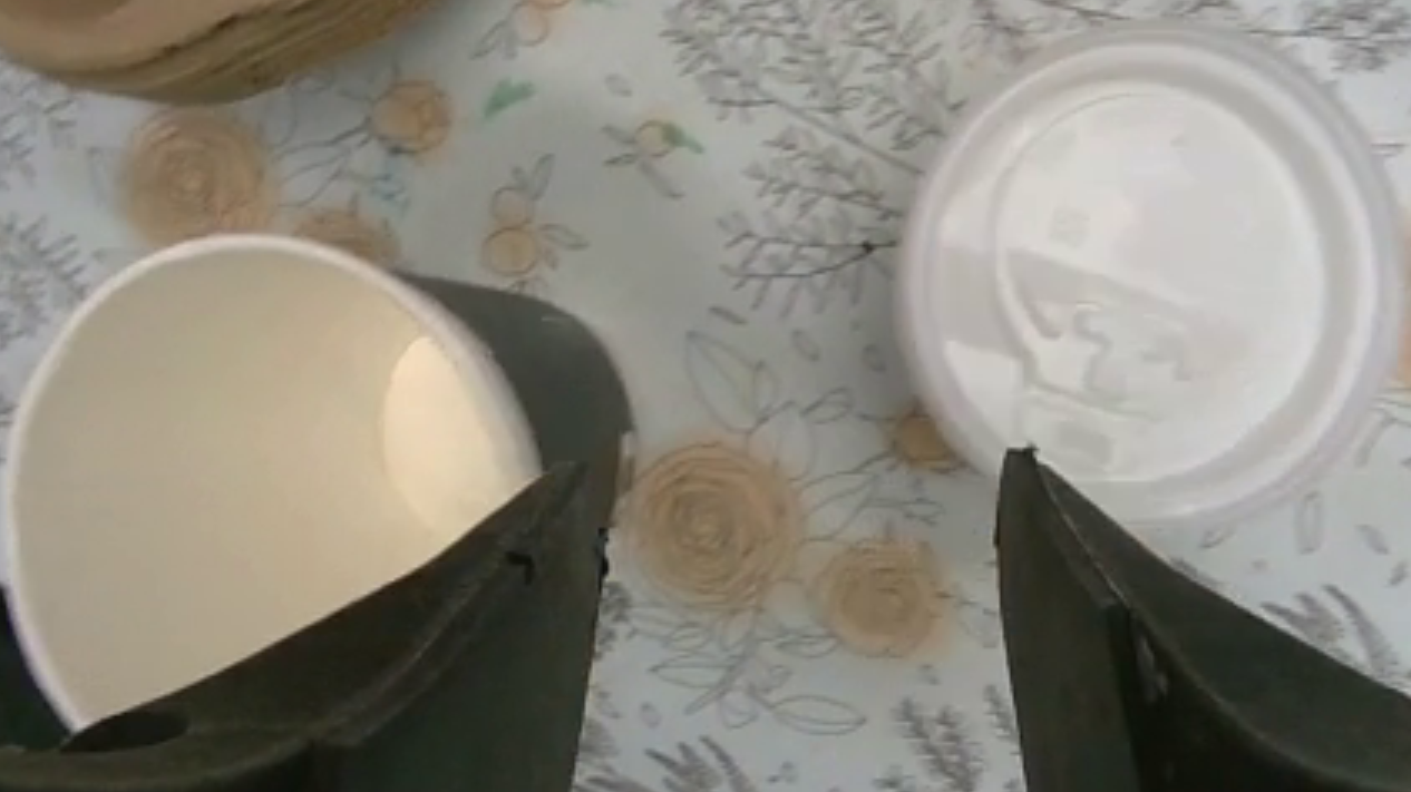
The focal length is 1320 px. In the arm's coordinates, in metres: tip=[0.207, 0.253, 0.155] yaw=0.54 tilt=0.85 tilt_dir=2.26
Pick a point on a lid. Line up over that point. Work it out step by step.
Lid: pixel (1155, 238)
Going straight down, the gripper lands at: (914, 393)
Gap right in the picture: about 0.048 m
Gap up in the picture: about 0.033 m
Picture right, in the arm's axes = (cos(yaw), sin(yaw)) = (cos(0.54), sin(0.54)) = (0.858, 0.514)
Picture up, in the arm's axes = (-sin(yaw), cos(yaw)) = (-0.514, 0.858)
Move = gap right * picture right + gap up * picture up = 0.048 * (0.858, 0.514) + 0.033 * (-0.514, 0.858) = (0.024, 0.053) m
Target = tip + move = (0.207, 0.253) + (0.024, 0.053) = (0.231, 0.306) m
Distance to move = sqrt(0.024^2 + 0.053^2) = 0.058 m
Lined up to begin with (within 0.02 m)? 0.058 >= 0.02, so no
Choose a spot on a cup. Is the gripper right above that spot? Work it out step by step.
Cup: pixel (242, 479)
Going straight down, the gripper lands at: (914, 393)
Gap right in the picture: about -0.108 m
Gap up in the picture: about -0.010 m
Picture right, in the arm's axes = (cos(yaw), sin(yaw)) = (cos(0.54), sin(0.54)) = (0.858, 0.514)
Picture up, in the arm's axes = (-sin(yaw), cos(yaw)) = (-0.514, 0.858)
Move = gap right * picture right + gap up * picture up = -0.108 * (0.858, 0.514) + (-0.010) * (-0.514, 0.858) = (-0.088, -0.064) m
Target = tip + move = (0.207, 0.253) + (-0.088, -0.064) = (0.119, 0.189) m
Distance to move = sqrt((-0.088)^2 + (-0.064)^2) = 0.109 m
Lined up (within 0.02 m)? 0.109 >= 0.02, so no
